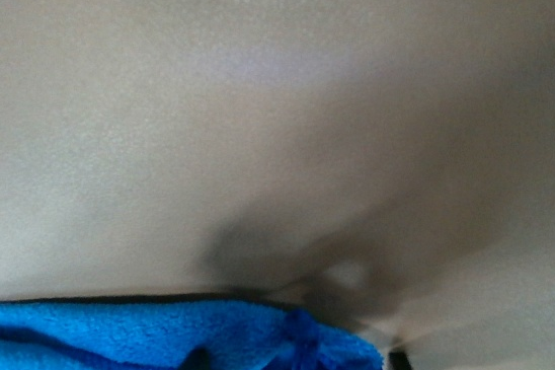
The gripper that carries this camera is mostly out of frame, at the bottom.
Input: how much to nudge the hand left or right for the towel near column 75, row 355
Give it in mm.
Output: left by 93
Input: Vertically, in the gripper's view, how far is the towel near column 75, row 355 from the jaws' center line, in mm?
Output: up by 6
